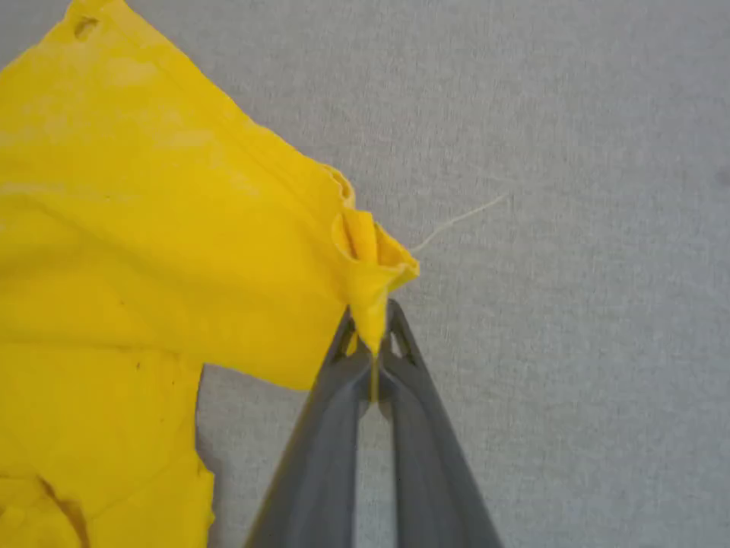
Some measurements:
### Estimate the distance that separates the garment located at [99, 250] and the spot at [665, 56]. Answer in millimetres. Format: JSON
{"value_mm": 356}

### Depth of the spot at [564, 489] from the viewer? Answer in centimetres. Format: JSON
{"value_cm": 18.5}

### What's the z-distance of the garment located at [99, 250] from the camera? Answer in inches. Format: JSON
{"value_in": 7.5}

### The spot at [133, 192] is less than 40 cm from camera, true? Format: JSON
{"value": true}

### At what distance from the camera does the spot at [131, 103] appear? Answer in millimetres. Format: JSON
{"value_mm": 216}

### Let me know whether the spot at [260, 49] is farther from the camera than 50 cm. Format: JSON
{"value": false}

